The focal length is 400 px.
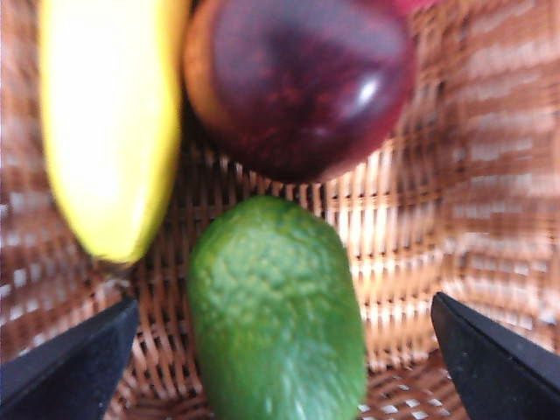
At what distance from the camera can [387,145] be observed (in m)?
0.161

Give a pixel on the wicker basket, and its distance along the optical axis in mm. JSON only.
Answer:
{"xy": [490, 174], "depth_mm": 141}

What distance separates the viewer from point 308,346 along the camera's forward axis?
0.102m

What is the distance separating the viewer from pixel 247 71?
0.322 feet

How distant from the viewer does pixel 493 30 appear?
0.133 m

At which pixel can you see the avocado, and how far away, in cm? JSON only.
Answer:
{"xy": [275, 307], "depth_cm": 10.3}

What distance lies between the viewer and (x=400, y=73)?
0.103 meters

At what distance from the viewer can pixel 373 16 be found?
0.095 m

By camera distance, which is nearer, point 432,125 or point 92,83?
point 92,83

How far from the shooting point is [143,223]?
12.0cm

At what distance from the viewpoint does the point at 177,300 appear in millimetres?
162

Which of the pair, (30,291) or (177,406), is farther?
(177,406)

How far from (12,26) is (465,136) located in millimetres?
151

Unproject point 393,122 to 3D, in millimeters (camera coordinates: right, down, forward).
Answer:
(30, -25, 113)

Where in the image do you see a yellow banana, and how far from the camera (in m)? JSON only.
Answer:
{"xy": [105, 122], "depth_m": 0.111}

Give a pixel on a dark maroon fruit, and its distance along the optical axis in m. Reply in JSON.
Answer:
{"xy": [298, 79], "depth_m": 0.095}

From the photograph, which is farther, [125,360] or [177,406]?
[177,406]

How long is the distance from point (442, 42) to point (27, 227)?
0.505ft

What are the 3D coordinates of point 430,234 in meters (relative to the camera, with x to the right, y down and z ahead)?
(0.060, 0.010, 0.166)

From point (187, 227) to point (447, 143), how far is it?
0.107 m

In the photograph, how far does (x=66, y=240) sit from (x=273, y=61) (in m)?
0.091
